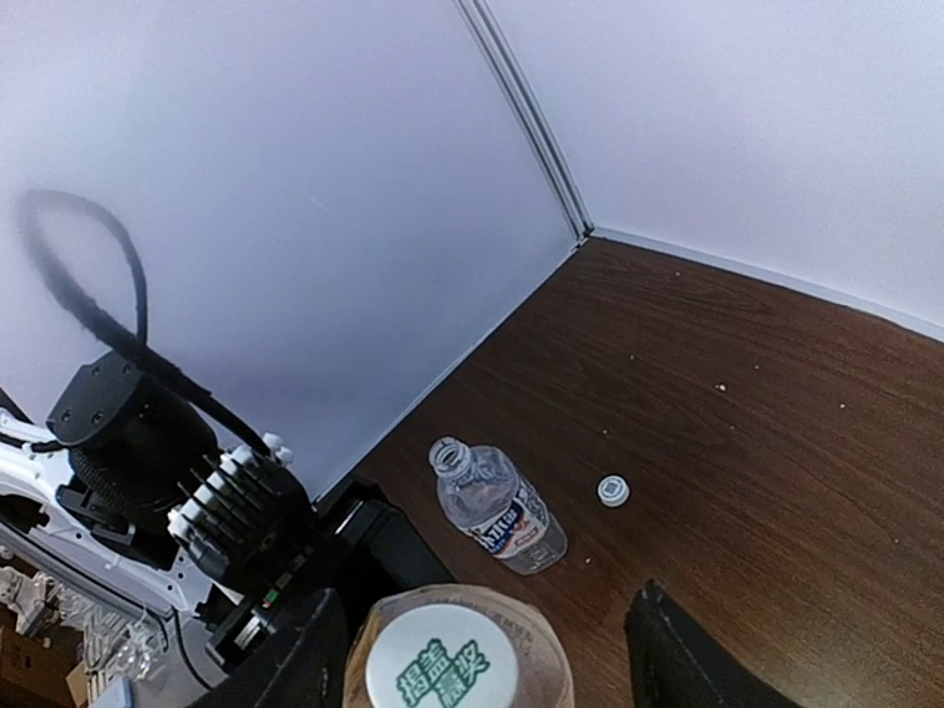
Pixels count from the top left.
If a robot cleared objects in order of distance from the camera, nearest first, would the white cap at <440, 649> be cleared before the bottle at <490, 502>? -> yes
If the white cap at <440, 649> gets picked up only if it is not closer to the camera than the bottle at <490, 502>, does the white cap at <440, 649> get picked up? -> no
